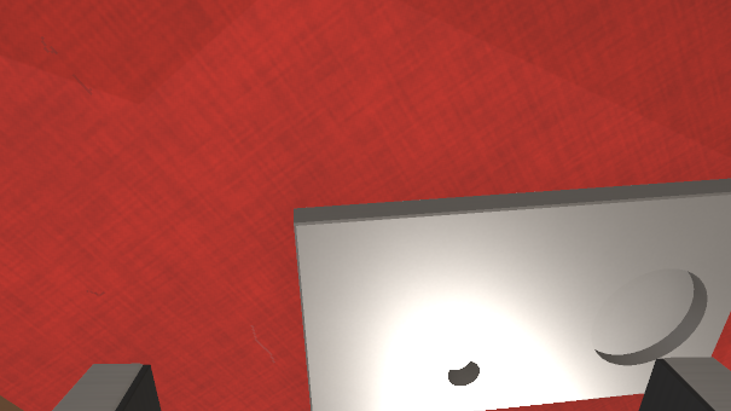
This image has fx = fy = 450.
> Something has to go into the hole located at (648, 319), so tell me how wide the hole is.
3 cm
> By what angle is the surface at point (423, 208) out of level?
89°
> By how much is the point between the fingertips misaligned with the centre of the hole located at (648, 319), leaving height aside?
7 cm
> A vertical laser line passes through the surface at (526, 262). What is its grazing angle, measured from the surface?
90°
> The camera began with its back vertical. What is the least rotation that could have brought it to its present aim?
66°
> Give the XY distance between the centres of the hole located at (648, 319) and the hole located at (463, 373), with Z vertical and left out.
5 cm
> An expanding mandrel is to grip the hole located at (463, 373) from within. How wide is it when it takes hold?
1 cm
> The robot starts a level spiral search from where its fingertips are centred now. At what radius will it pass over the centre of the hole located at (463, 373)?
4 cm
